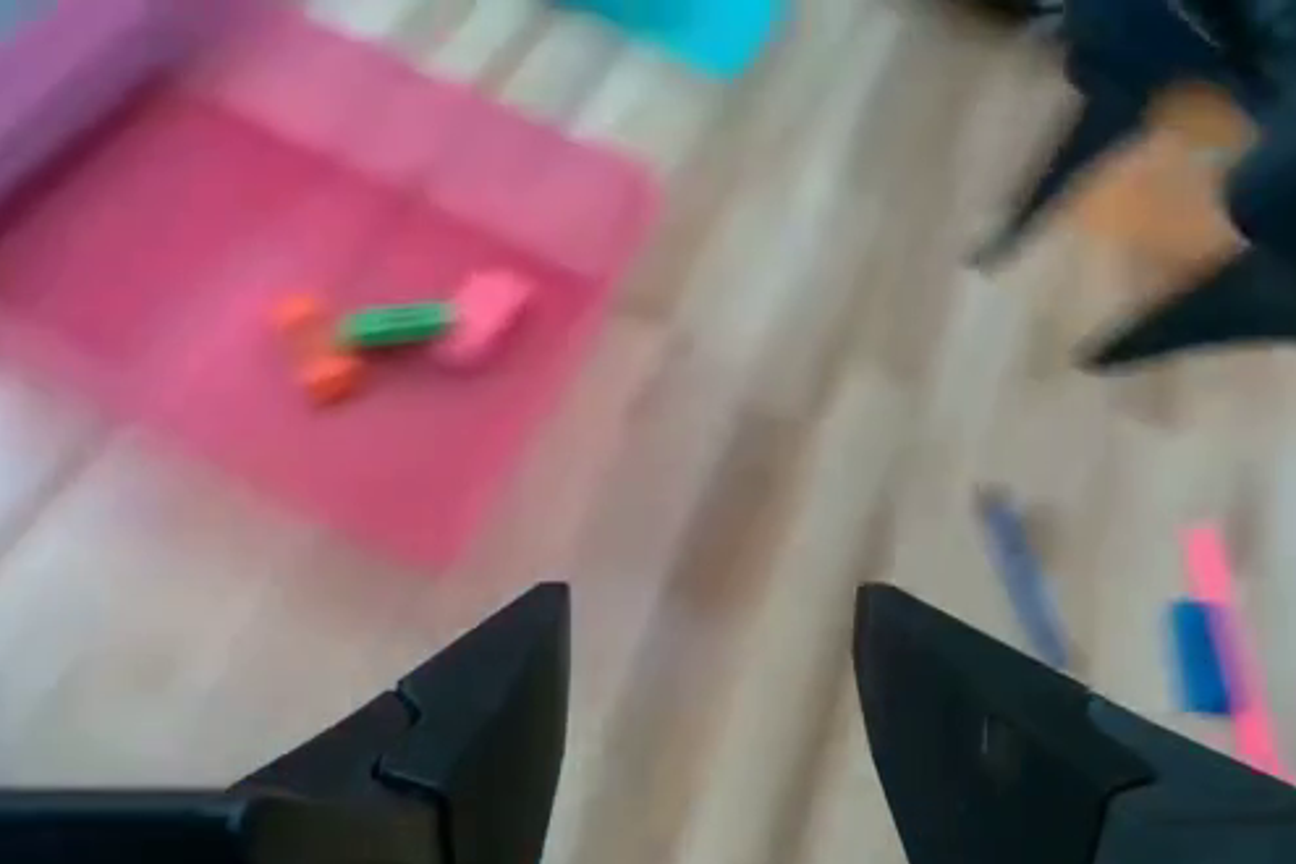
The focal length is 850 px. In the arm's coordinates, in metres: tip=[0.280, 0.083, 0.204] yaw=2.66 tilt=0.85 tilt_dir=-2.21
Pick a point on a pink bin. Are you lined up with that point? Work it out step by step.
Pink bin: pixel (255, 289)
Going straight down, the gripper lands at: (571, 821)
Gap right in the picture ≈ -0.151 m
Gap up in the picture ≈ 0.216 m
Picture right, in the arm's axes = (cos(yaw), sin(yaw)) = (cos(2.66), sin(2.66)) = (-0.886, 0.463)
Picture up, in the arm's axes = (-sin(yaw), cos(yaw)) = (-0.463, -0.886)
Move = gap right × picture right + gap up × picture up = -0.151 × (-0.886, 0.463) + 0.216 × (-0.463, -0.886) = (0.034, -0.261) m
New position = tip + move = (0.280, 0.083) + (0.034, -0.261) = (0.314, -0.178) m
Length of the move = √(0.034² + (-0.261)²) = 0.263 m
Lined up (within 0.02 m)? 0.263 ≥ 0.02, so no
